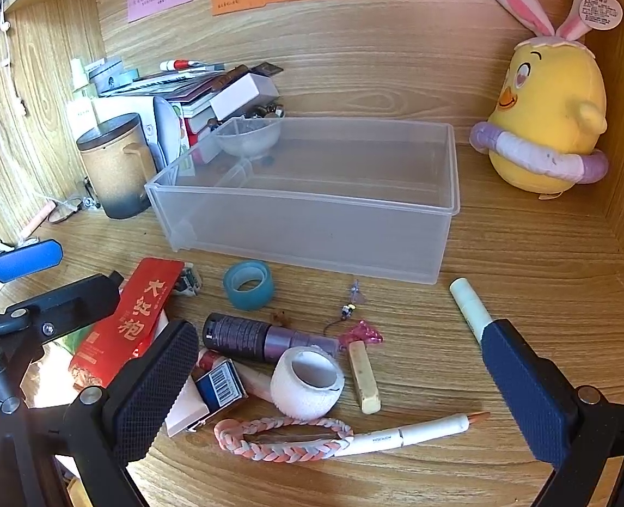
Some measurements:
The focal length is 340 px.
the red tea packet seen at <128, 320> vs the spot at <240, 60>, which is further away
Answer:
spot at <240, 60>
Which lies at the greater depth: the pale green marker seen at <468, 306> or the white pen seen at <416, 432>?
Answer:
pale green marker
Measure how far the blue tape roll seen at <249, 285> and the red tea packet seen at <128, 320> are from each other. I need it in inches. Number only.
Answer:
4.1
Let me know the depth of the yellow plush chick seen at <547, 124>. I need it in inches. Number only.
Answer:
9.2
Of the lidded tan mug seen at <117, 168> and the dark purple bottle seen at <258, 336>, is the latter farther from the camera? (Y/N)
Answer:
N
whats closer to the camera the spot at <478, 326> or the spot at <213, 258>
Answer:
spot at <478, 326>
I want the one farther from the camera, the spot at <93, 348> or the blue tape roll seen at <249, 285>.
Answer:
blue tape roll seen at <249, 285>
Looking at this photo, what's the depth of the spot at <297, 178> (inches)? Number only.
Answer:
15.5
